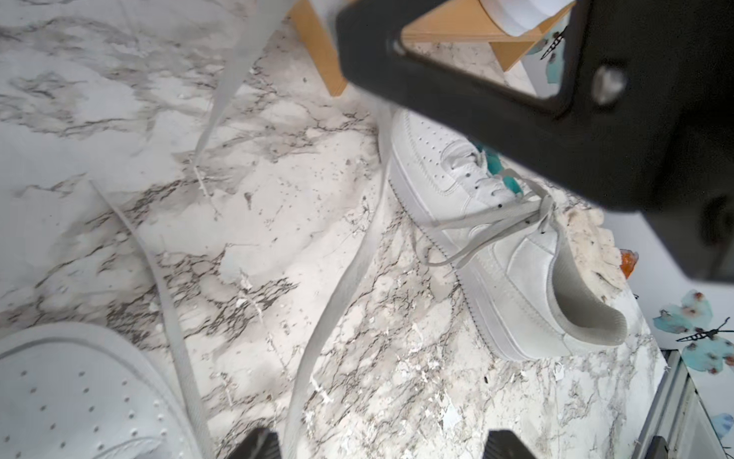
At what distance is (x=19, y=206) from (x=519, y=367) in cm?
43.3

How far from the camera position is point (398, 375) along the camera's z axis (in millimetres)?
282

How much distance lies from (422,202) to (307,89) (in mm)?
152

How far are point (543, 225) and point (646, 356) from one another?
1.464 feet

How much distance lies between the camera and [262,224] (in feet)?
0.88

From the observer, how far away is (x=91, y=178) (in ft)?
0.73

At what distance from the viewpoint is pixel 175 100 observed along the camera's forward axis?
0.27 m

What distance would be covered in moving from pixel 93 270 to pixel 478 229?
0.28m

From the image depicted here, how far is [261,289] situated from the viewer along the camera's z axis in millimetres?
250

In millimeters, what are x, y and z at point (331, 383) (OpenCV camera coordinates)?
(-27, 112, 252)

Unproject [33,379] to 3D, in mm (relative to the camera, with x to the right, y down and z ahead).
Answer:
(-136, 58, 139)

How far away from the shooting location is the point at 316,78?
34.9 centimetres

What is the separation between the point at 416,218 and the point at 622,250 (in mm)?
518

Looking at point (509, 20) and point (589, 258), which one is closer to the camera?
point (509, 20)

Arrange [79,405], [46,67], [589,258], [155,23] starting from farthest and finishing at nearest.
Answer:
[589,258]
[155,23]
[46,67]
[79,405]

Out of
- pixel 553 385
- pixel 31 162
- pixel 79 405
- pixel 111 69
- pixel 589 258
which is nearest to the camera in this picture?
pixel 79 405

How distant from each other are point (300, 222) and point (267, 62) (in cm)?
14.8

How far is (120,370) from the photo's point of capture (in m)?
0.15

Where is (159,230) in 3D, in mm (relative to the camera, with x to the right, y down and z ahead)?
(-138, 2, 231)

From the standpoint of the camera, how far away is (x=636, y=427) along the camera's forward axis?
0.44 metres

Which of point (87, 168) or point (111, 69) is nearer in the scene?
point (87, 168)

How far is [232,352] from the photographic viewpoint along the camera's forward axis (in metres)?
0.23

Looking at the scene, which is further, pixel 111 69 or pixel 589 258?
pixel 589 258
